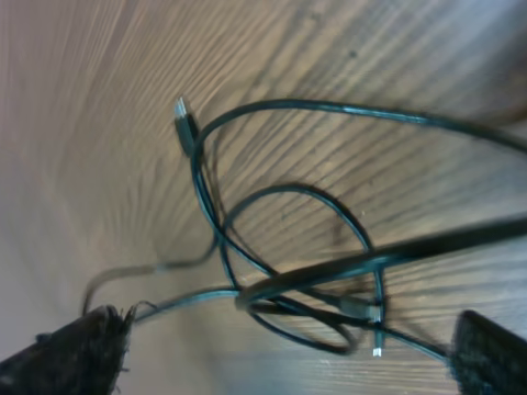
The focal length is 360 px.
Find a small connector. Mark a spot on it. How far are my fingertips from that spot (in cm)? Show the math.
Where the fingertips would meet: pixel (293, 326), depth ≈ 9.5 cm
Small connector: pixel (186, 126), depth ≈ 25.4 cm
Ahead = object depth − fingertip depth = 25.4 − 9.5 = 15.9 cm
Right of the fingertips ≈ -7.7 cm
Down from the fingertips ≈ -8.4 cm
Distance = √(ahead² + right² + down²) = √(15.9² + (-7.7)² + (-8.4)²) = 19.6 cm
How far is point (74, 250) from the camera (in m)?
0.527
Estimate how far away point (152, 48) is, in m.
0.245
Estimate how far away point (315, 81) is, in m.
0.181
